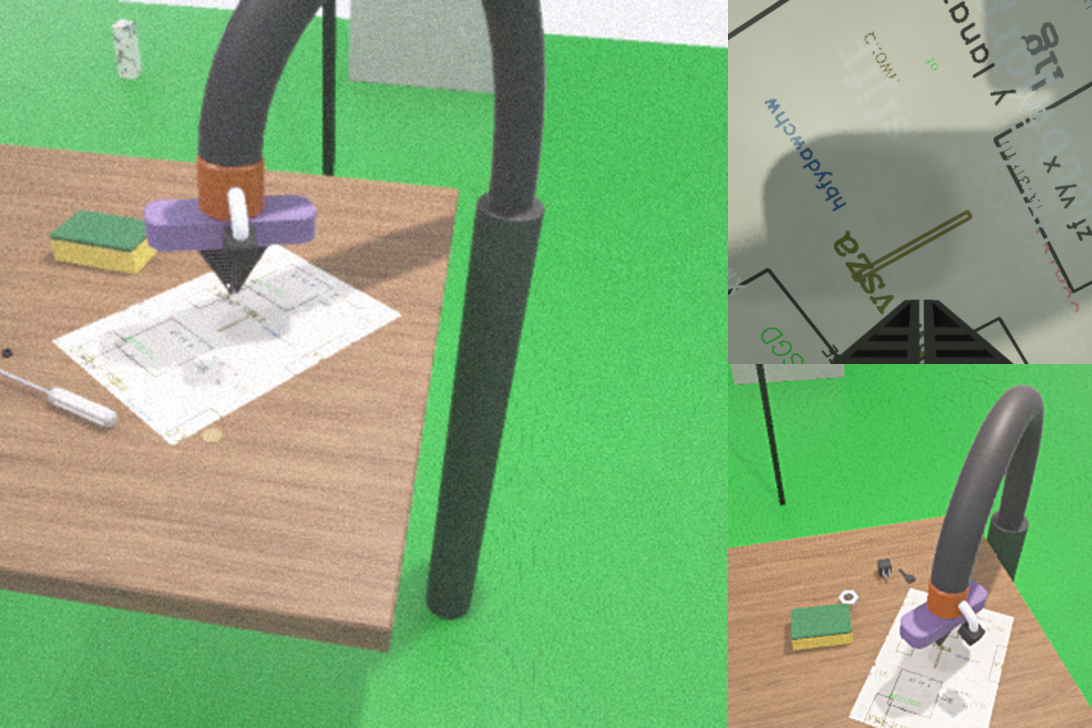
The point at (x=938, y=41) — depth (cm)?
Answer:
10.1
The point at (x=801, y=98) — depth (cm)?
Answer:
10.5
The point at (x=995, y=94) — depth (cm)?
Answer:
10.5
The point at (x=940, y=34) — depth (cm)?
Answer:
10.1
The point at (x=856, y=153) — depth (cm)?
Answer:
10.9
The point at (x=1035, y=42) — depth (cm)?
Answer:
10.2
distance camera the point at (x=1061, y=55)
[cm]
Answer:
10.3
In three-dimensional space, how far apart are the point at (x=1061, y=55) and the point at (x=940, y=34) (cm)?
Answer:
4.2
